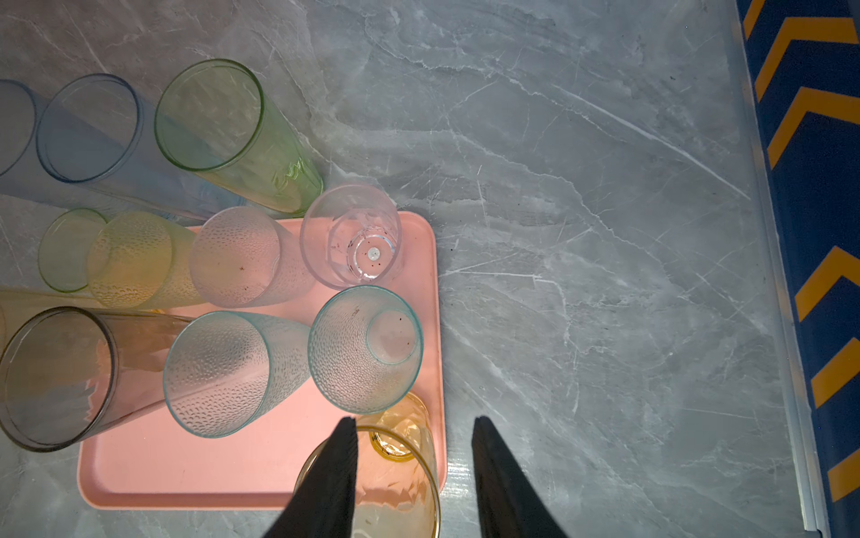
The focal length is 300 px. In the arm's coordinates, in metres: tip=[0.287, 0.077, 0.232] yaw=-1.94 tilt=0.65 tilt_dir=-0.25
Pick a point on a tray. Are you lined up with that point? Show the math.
Tray: pixel (144, 466)
Spot straight below the gripper: (440, 359)
Error right in the picture ≈ -0.310 m
Error up in the picture ≈ -0.107 m
Picture right, in the arm's axes = (cos(yaw), sin(yaw)) = (cos(-1.94), sin(-1.94)) = (-0.361, -0.933)
Picture up, in the arm's axes = (-sin(yaw), cos(yaw)) = (0.933, -0.361)
Move = error right × picture right + error up × picture up = -0.310 × (-0.361, -0.933) + (-0.107) × (0.933, -0.361) = (0.012, 0.328) m
Goal = tip + move = (0.287, 0.077) + (0.012, 0.328) = (0.299, 0.405) m
Length of the move = √(0.012² + 0.328²) = 0.328 m
Lined up (within 0.02 m)? 0.328 ≥ 0.02, so no
